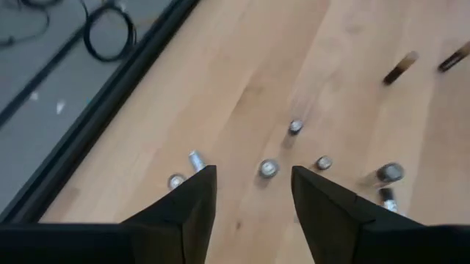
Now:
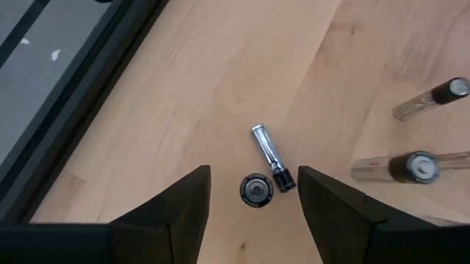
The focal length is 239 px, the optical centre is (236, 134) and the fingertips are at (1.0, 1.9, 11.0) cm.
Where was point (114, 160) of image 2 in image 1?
[101, 177]
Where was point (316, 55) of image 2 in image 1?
[236, 105]
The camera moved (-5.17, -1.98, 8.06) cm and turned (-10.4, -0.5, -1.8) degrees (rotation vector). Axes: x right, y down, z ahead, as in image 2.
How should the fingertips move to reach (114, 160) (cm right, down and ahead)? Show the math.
Match in image 1: (101, 177)
Lens distortion: small
Corrected for the turn = (101, 177) rotated by (10.4, 0.5, 1.8) degrees = (105, 129)
Disparity in y = 129 − 160 = -31 px
Pixels from centre = 129 − 134 = -5 px
Depth = (focal length × move down − pixels from centre × move ahead) / disparity = (239 × (-1.98) − (-5) × 8.06) / (-31) = (-473.22 − (-40.3)) / (-31) = -432.92 / (-31) = 14.0 cm
Right of the camera = (x − centre x) × depth / focal length = (114 − 236) × 14.0 / 239 = -7.1 cm
Down from the camera = (y − centre y) × depth / focal length = (160 − 134) × 14.0 / 239 = 1.5 cm
From the fingertips = (right, down, depth) − fingertips = (-7.1, 1.5, 14.0) − (1.0, 1.9, 11.0) = (-8.1, -0.4, 3.0) cm
Between the fingers? no
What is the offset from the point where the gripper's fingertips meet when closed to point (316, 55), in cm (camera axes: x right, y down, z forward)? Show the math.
Match in image 1: (236, 105)
Lens distortion: small
Corrected for the turn = (236, 105) rotated by (10.4, 0.5, 1.8) degrees = (240, 60)
Disparity in x = 240 − 316 = -76 px
Pixels from centre = 240 − 236 = 4 px
Depth = (focal length × move right − pixels from centre × move ahead) / disparity = (239 × (-5.17) − 4 × 8.06) / (-76) = (-1235.63 − 32.24) / (-76) = -1267.87 / (-76) = 16.7 cm
Right of the camera = (x − centre x) × depth / focal length = (316 − 236) × 16.7 / 239 = 5.6 cm
Down from the camera = (y − centre y) × depth / focal length = (55 − 134) × 16.7 / 239 = -5.5 cm
From the fingertips = (right, down, depth) − fingertips = (5.6, -5.5, 16.7) − (1.0, 1.9, 11.0) = (4.6, -7.4, 5.7) cm
Between the fingers? no
